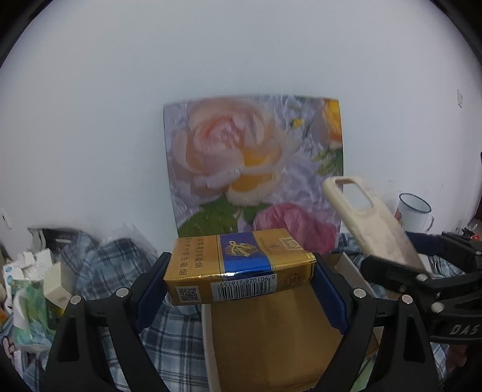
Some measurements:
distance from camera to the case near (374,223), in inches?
~4.2 inches
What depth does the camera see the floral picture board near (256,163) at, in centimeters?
~27.8 centimeters
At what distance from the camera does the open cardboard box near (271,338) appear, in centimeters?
~19.9 centimeters
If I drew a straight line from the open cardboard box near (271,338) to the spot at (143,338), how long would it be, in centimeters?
~17.3 centimeters
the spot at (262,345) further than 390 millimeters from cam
nope
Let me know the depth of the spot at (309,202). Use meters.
~0.299 meters
